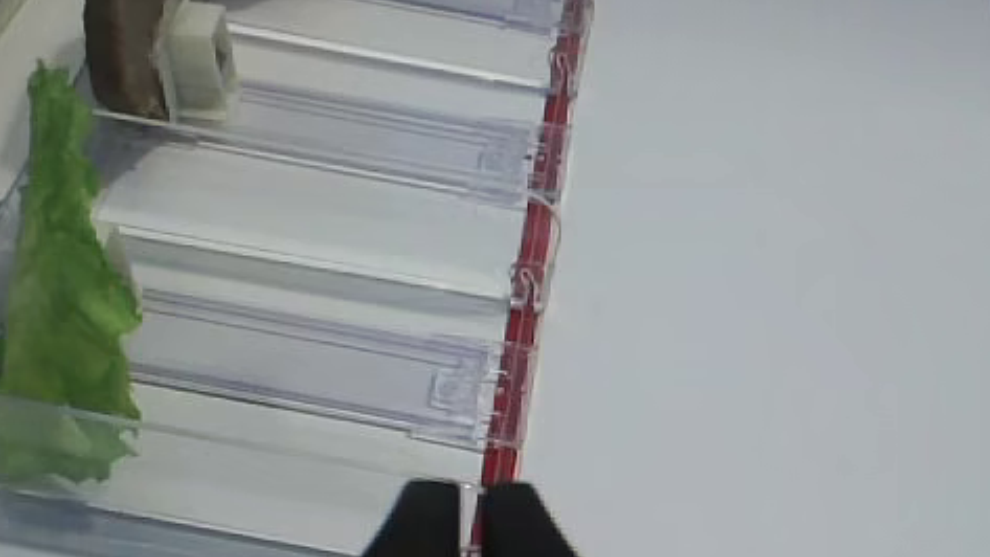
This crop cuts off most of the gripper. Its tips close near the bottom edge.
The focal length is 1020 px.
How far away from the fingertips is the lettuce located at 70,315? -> around 17.7 cm
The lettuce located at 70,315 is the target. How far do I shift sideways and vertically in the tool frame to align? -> left: 10.4 cm, down: 2.6 cm
